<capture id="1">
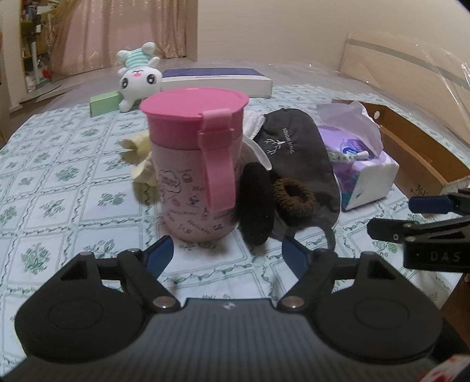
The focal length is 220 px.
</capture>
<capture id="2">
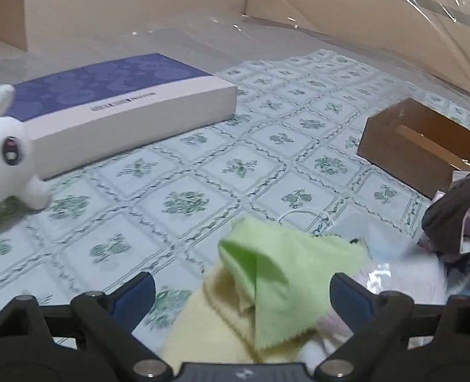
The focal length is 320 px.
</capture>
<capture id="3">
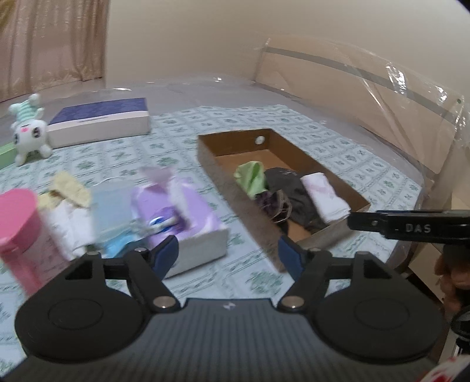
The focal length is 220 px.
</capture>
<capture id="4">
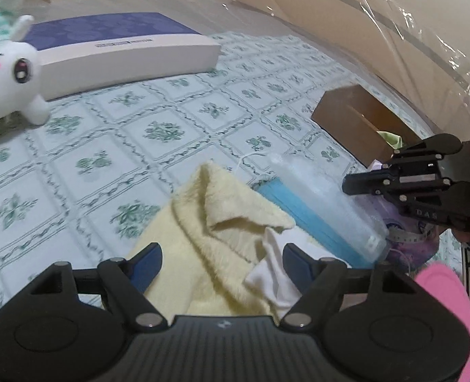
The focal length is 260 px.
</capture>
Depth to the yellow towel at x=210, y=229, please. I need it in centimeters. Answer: 20.6
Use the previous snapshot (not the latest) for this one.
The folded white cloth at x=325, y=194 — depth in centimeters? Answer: 38.8
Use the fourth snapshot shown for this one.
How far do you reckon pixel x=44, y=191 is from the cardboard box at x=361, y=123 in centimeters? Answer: 46.2
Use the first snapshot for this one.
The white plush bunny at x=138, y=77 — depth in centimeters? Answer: 49.0
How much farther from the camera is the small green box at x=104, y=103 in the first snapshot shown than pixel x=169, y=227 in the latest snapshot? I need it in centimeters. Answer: 31.2
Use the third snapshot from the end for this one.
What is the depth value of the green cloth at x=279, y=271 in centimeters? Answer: 19.4
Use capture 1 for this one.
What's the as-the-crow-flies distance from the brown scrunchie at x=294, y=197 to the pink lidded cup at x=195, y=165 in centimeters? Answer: 12.2
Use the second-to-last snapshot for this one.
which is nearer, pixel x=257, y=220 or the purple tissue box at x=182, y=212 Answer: purple tissue box at x=182, y=212
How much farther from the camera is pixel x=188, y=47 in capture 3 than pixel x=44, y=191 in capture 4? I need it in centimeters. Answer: 111.5
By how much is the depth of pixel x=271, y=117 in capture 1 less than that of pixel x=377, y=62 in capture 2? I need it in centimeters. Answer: 86.4
